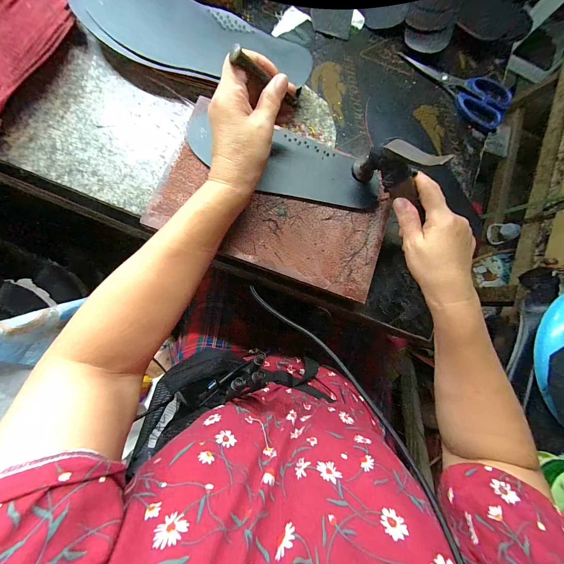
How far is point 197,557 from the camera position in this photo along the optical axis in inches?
5.65

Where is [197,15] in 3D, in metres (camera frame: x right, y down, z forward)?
(-0.106, -0.336, 0.320)

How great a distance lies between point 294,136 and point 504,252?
101.1 cm

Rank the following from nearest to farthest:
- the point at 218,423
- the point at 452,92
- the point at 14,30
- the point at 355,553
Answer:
the point at 355,553 < the point at 218,423 < the point at 14,30 < the point at 452,92

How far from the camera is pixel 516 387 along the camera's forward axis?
500 millimetres

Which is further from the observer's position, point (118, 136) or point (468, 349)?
point (118, 136)

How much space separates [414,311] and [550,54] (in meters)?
2.115

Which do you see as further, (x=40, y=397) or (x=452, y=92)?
(x=452, y=92)

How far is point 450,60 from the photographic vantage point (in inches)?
16.44

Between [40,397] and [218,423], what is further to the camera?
[218,423]

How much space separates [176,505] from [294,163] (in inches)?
13.72

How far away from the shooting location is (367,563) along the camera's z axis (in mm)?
159

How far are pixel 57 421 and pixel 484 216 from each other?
1.375m

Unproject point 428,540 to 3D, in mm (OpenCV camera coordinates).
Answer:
(102, 180, 177)

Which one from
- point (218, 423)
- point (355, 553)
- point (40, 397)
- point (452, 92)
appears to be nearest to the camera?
point (355, 553)

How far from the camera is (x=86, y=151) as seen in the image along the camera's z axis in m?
0.317

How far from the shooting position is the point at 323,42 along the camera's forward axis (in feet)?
1.299

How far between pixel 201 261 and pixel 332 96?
0.334m

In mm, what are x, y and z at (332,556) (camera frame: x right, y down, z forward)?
(31, 172, 159)

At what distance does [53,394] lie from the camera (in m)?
0.188

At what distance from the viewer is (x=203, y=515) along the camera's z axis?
0.168 meters

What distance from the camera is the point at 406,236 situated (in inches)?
11.00

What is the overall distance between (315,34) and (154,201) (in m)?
0.369
